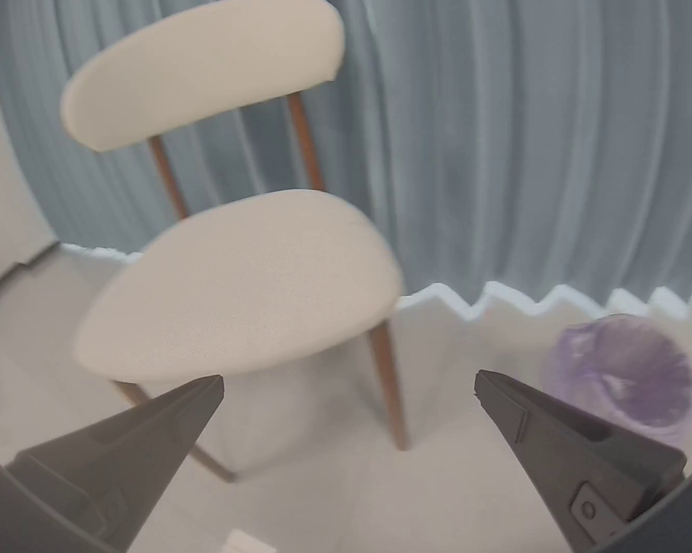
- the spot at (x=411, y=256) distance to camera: 27.2 inches
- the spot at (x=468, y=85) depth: 16.8 inches
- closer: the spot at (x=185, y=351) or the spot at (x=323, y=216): the spot at (x=185, y=351)
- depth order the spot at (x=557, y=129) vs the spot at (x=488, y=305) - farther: the spot at (x=488, y=305)
